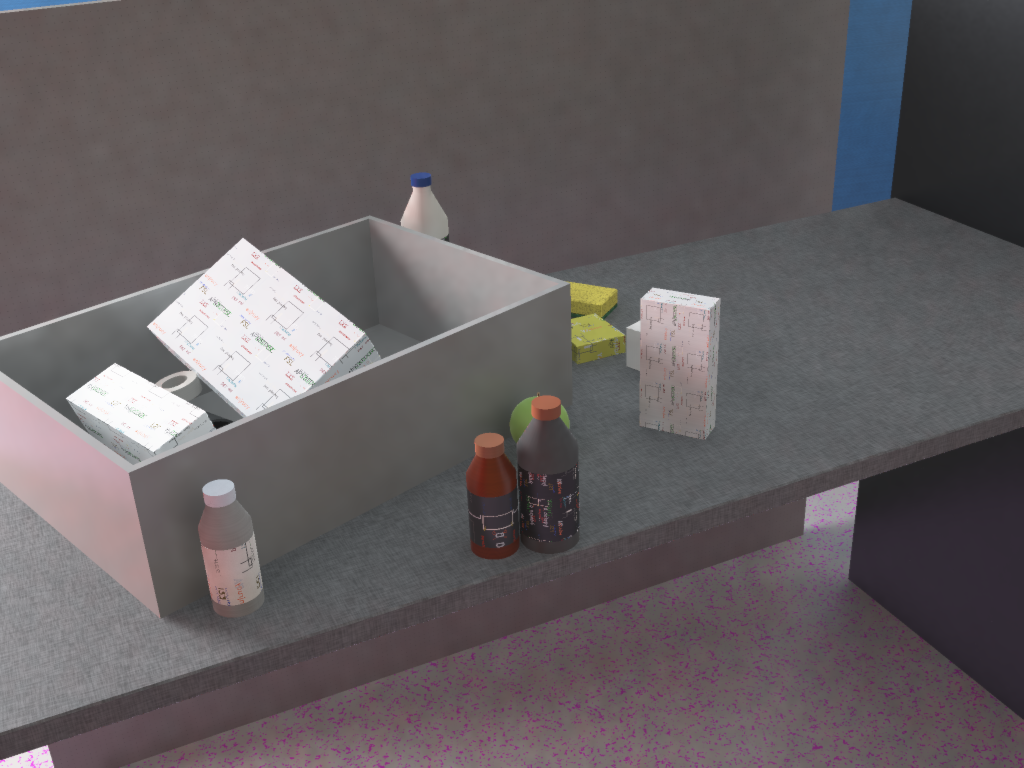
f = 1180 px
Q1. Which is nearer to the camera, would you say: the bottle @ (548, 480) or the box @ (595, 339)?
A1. the bottle

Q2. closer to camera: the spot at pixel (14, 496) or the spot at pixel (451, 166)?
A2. the spot at pixel (14, 496)

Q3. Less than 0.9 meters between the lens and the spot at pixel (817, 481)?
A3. no

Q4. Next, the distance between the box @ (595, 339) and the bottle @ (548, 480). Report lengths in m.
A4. approximately 0.48 meters

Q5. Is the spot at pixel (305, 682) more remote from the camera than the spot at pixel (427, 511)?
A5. yes

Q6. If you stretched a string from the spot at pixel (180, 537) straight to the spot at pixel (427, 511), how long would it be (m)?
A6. approximately 0.28 meters

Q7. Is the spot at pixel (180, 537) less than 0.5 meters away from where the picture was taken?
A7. no

